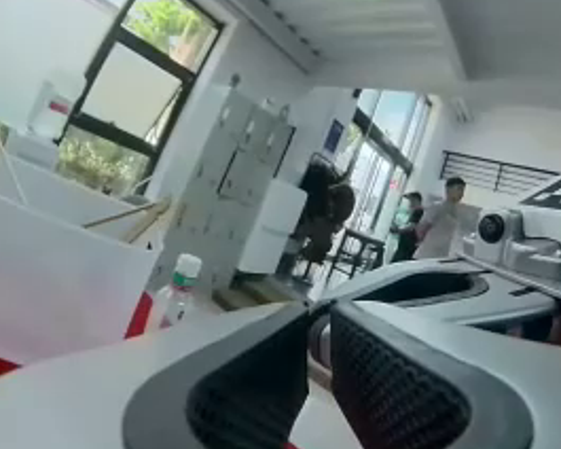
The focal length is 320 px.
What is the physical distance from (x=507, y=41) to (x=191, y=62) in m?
2.993

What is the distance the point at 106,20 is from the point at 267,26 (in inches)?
63.08

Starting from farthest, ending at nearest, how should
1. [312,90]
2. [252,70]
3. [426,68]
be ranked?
[312,90] → [252,70] → [426,68]

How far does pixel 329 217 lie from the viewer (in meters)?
3.850

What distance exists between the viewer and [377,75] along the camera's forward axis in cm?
299.9

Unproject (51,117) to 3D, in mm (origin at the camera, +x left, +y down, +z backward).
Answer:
(1595, -643, -1907)

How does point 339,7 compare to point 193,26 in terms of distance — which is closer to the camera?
point 339,7

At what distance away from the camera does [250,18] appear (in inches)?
109.47

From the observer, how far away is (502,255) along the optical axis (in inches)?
6.61

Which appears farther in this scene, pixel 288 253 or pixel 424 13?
pixel 288 253

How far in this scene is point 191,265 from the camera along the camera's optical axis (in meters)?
0.603

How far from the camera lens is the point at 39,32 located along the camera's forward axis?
2014 millimetres

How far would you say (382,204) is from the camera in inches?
189.63

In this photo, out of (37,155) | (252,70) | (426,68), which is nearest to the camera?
(37,155)

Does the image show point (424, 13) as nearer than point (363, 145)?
Yes

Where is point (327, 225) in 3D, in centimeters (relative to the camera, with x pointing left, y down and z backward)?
(-55.3, 2.2, -385.4)

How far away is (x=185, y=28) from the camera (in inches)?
109.28

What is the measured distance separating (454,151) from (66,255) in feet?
18.602

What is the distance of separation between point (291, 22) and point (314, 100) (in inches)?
44.95

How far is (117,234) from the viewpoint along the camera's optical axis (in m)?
0.602

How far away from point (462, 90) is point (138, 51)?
306.7 cm

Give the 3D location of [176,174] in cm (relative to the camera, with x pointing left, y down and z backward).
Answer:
(92.9, -41.7, -280.3)

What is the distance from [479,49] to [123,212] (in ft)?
9.509
